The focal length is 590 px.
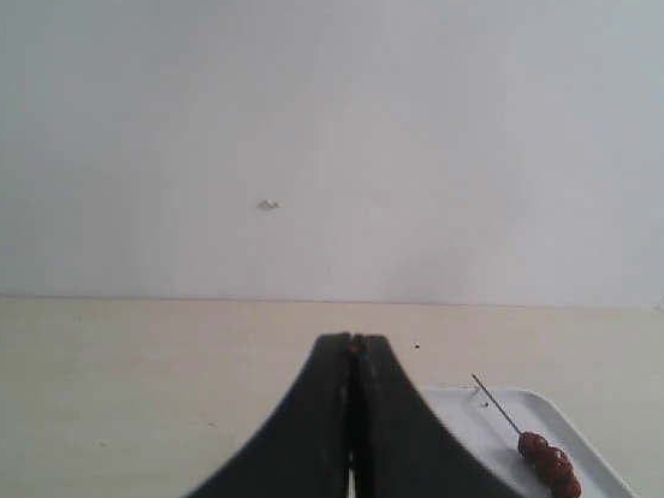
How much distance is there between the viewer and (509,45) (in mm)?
679

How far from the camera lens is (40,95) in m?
0.59

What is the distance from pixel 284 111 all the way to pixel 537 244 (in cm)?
40.3

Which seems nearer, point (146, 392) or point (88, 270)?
point (146, 392)

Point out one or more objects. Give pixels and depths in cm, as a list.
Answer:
- tray [472,420]: 56.0 cm
- skewer [547,461]: 48.9 cm

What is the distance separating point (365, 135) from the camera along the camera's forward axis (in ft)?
2.25

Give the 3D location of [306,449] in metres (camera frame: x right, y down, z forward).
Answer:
(-0.003, 0.025, 0.077)

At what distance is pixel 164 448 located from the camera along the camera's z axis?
476 mm

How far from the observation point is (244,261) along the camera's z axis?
71.7cm

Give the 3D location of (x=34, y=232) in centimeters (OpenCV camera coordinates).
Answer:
(-31.5, -1.8, 64.4)

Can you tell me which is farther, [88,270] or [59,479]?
[88,270]

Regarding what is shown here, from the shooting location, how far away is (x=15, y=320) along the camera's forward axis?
624mm

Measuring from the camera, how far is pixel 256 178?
26.69 inches

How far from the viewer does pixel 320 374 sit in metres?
0.10

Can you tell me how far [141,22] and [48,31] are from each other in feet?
0.28

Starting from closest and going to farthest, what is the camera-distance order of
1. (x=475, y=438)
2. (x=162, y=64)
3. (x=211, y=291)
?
1. (x=475, y=438)
2. (x=162, y=64)
3. (x=211, y=291)

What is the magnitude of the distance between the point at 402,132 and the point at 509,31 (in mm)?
168

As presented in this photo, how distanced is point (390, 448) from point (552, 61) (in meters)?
0.72
